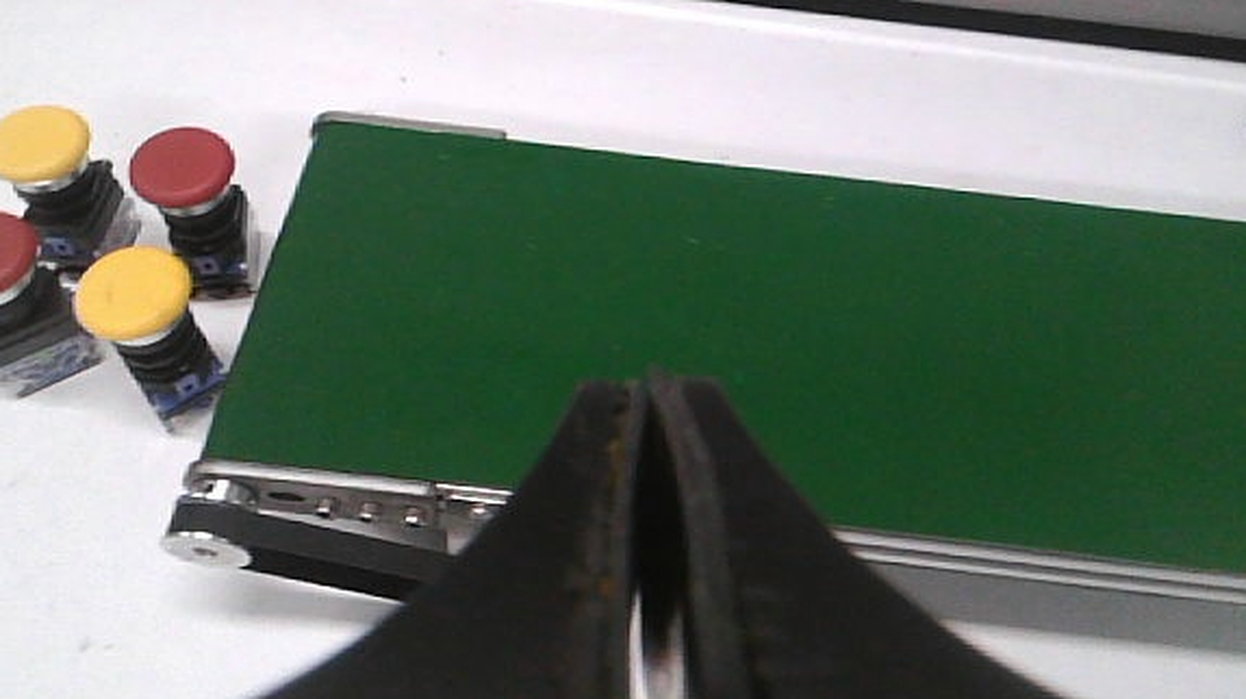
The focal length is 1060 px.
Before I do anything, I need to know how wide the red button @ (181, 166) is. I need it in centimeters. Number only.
3.7
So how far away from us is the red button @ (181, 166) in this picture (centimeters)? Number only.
40.6
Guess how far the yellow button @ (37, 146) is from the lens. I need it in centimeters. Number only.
40.6
